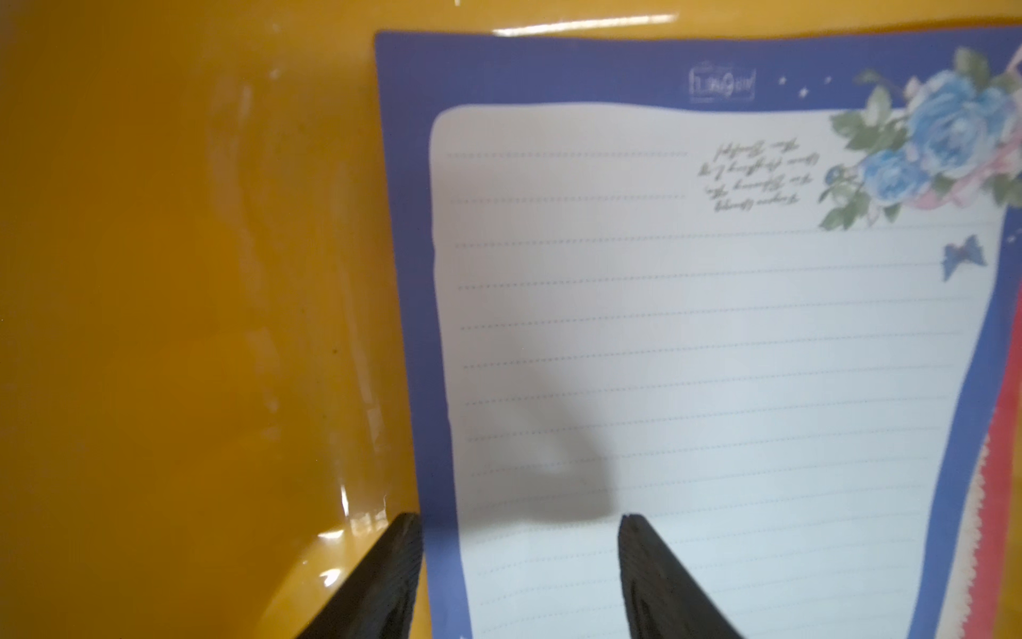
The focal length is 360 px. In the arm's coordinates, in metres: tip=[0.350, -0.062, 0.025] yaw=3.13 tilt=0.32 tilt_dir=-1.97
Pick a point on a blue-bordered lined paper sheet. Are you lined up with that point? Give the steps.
Blue-bordered lined paper sheet: pixel (708, 256)
Going straight down, the gripper lands at: (513, 511)
Error right in the image ≈ 0.050 m
Error up in the image ≈ 0.067 m
Image right, in the arm's axes = (cos(yaw), sin(yaw)) = (cos(3.13), sin(3.13)) = (-1.000, 0.012)
Image up, in the arm's axes = (-sin(yaw), cos(yaw)) = (-0.012, -1.000)
Move = error right × image right + error up × image up = 0.050 × (-1.000, 0.012) + 0.067 × (-0.012, -1.000) = (-0.051, -0.066) m
Target = tip + move = (0.350, -0.062) + (-0.051, -0.066) = (0.299, -0.128) m
Length of the move = √((-0.051)² + (-0.066)²) = 0.083 m
Lined up (within 0.02 m)? 0.083 ≥ 0.02, so no
